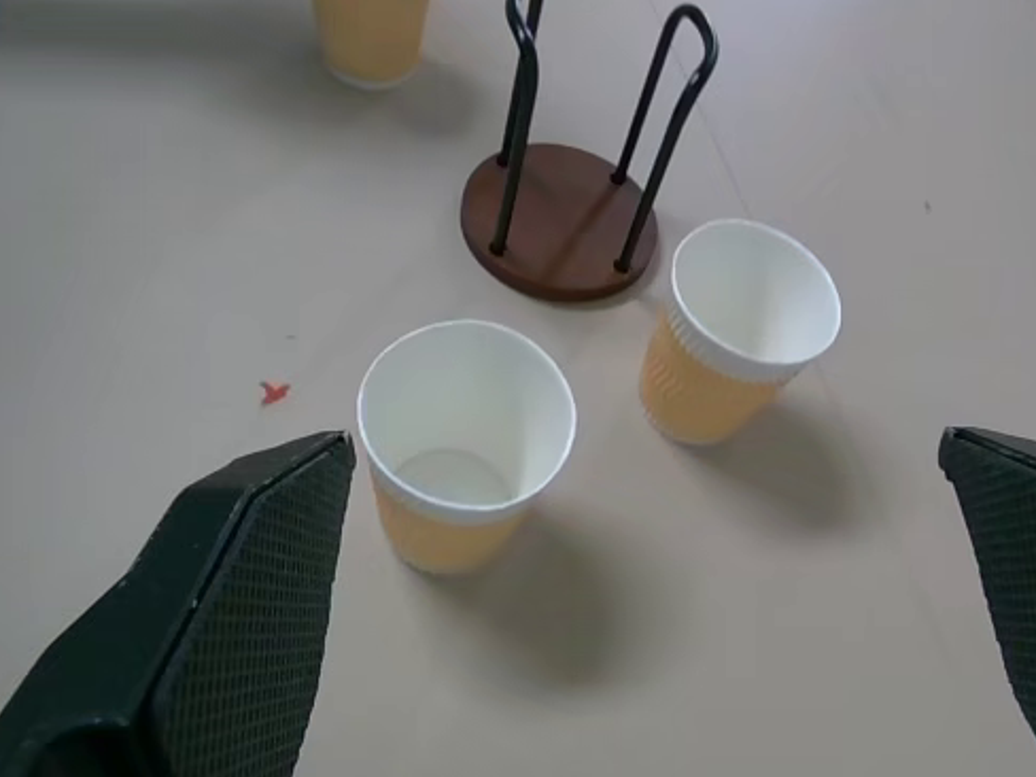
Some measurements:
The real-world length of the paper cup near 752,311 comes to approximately 4 in.
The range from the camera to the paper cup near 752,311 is 15 in.
